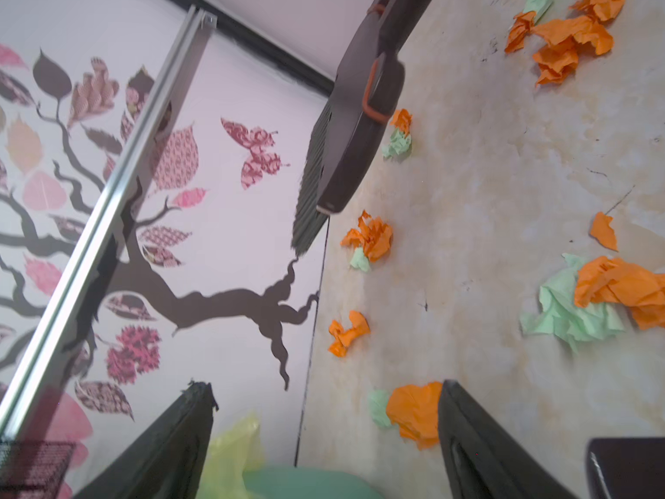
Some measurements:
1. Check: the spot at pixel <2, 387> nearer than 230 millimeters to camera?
No
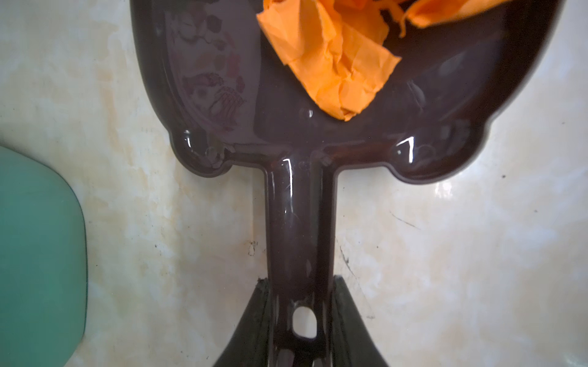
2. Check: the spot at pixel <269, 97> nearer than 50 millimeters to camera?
No
